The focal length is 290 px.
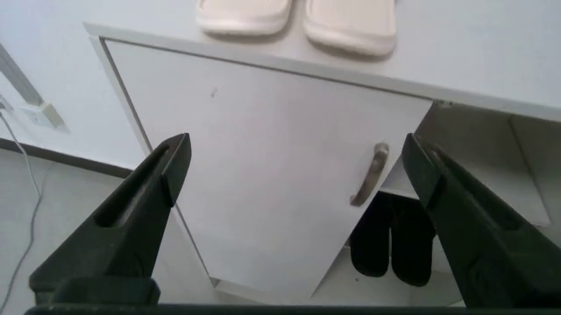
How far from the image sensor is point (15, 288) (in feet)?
2.590

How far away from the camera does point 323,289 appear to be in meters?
0.683

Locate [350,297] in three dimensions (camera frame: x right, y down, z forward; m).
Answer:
(0.163, 0.328, 0.665)

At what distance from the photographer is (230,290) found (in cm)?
79.3

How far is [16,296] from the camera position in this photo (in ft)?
2.551

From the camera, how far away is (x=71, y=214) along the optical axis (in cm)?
90.7

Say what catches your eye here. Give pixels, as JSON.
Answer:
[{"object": "dark slippers", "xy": [396, 249]}]

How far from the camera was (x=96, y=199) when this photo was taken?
924mm

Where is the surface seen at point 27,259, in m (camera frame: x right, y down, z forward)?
(-0.738, 0.300, 0.833)

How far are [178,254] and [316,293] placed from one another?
1.409 feet

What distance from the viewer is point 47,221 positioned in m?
0.898

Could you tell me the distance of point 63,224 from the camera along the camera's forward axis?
89.4 cm
